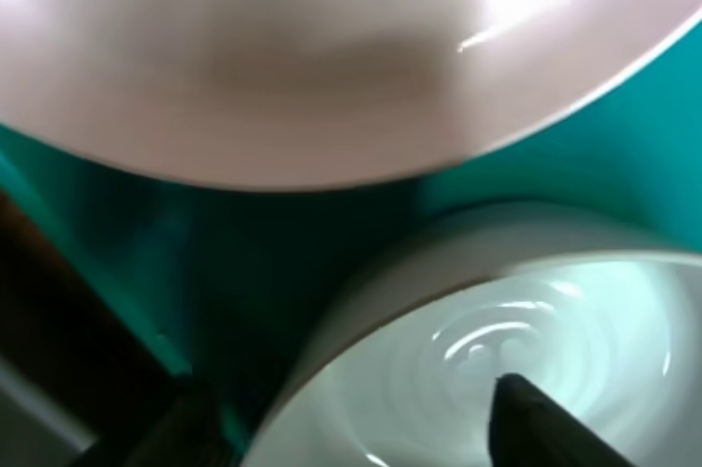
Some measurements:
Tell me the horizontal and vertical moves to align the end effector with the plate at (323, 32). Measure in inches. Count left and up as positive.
+0.2, +2.2
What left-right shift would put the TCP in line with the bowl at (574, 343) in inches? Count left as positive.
-2.1
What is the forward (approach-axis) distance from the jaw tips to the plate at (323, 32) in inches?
1.3
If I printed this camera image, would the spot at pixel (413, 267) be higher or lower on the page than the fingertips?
higher
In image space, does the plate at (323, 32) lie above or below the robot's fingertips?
above
